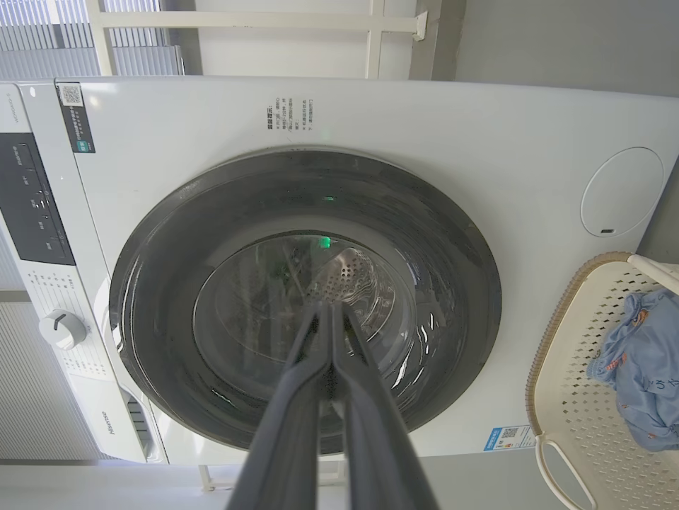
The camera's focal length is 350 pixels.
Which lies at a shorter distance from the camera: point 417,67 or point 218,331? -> It's point 218,331.
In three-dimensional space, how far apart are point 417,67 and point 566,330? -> Around 0.913 m, point to point.
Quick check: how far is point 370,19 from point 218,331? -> 0.988 m or so.
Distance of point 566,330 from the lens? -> Maybe 0.465 m.
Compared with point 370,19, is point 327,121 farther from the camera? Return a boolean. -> false
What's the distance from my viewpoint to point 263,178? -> 0.323 m.
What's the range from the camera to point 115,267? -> I'd say 0.358 m.
